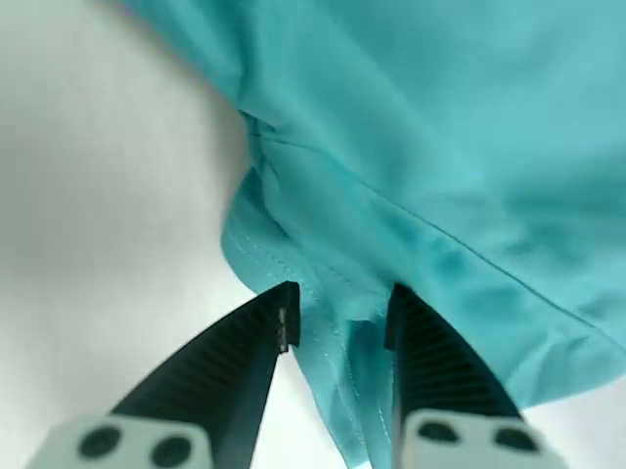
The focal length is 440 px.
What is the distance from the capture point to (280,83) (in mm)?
120

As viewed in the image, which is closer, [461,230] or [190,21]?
[190,21]

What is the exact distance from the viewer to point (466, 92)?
4.97 inches

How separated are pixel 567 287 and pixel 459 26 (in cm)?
8.7

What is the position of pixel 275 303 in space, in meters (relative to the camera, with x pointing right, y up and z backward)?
(-0.013, -0.019, -0.121)

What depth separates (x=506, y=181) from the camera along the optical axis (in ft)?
0.444

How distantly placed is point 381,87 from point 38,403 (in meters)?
0.170

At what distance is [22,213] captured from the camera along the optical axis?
0.142 meters

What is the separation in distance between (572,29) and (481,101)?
29 millimetres

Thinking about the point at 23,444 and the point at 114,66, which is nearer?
the point at 114,66

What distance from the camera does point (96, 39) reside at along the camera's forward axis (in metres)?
0.123

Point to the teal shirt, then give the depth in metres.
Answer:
(440, 147), 0.131 metres

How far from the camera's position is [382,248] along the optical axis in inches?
5.28

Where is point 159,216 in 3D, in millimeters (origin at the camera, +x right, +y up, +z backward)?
(-52, 6, -141)

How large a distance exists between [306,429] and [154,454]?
11.3cm

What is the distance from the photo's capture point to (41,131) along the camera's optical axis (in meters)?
0.133

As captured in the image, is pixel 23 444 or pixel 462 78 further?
pixel 23 444

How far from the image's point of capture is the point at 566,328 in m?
0.149
